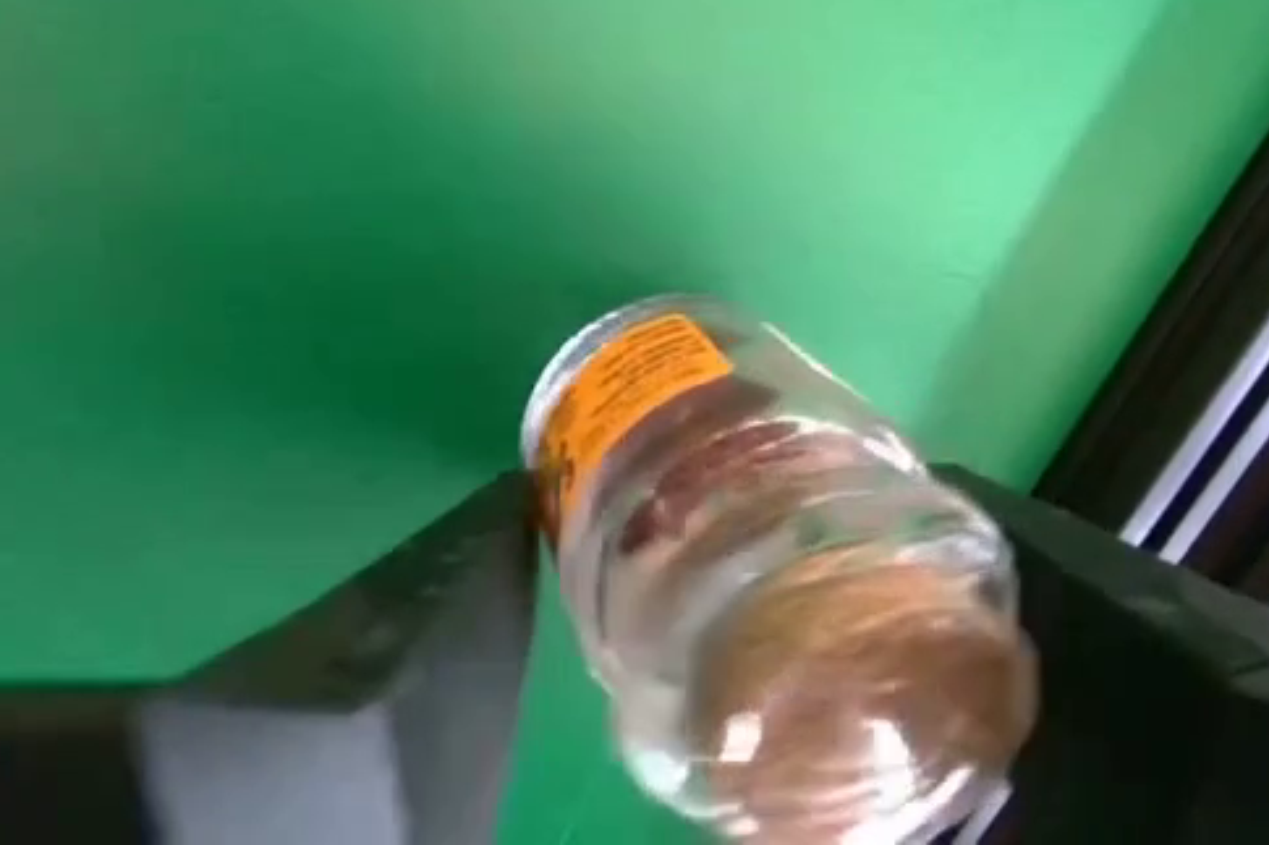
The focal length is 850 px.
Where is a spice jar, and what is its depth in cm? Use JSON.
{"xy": [791, 579], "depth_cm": 6.8}
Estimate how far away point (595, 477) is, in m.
0.085
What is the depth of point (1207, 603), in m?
0.069
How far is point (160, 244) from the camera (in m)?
0.087
